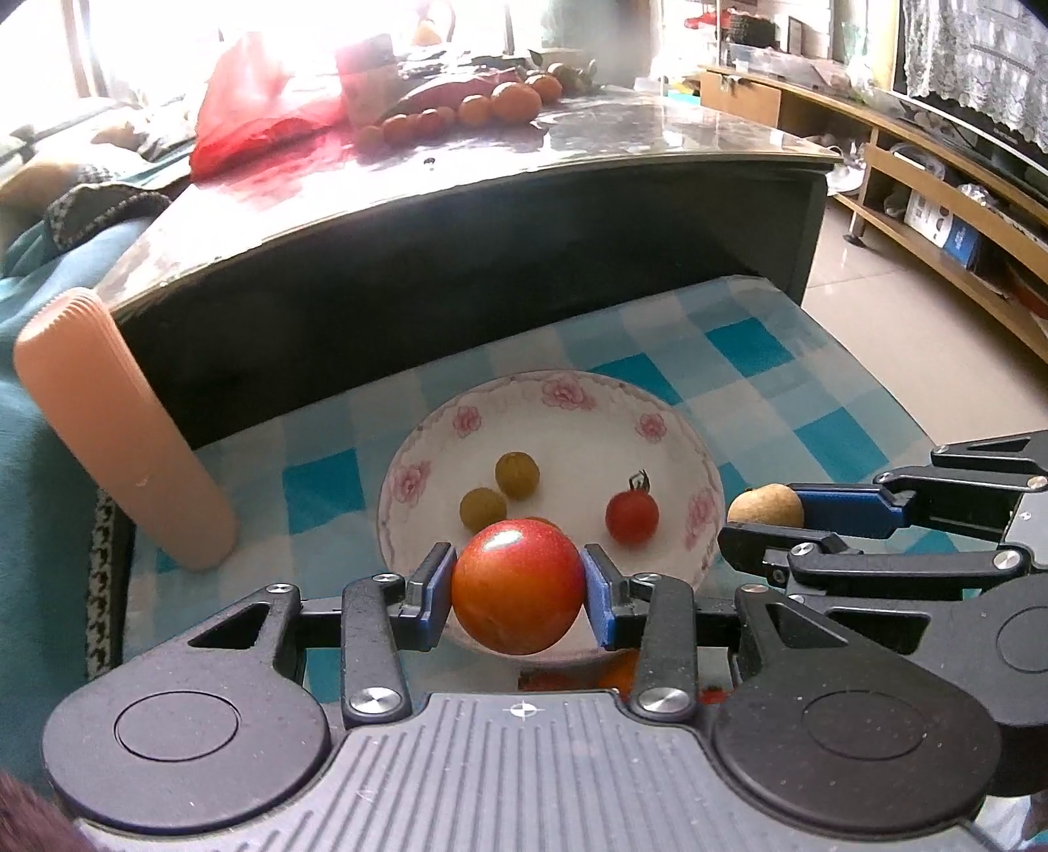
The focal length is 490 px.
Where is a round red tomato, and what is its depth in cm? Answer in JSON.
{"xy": [519, 586], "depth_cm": 12.5}
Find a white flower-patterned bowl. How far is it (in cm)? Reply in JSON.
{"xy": [419, 453], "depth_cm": 28.6}
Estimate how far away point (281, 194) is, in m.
0.321
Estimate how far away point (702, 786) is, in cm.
4.4
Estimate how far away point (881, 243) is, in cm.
107.1
